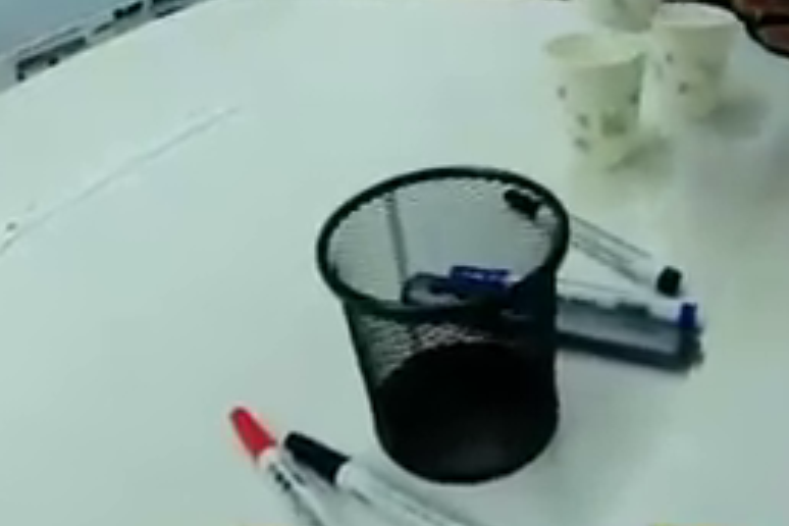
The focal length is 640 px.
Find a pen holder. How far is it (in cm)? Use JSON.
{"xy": [457, 368], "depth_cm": 21.3}
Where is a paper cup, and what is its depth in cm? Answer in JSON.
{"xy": [600, 117], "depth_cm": 42.2}
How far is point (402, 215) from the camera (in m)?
0.265
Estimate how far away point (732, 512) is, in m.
0.220
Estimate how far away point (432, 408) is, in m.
0.225
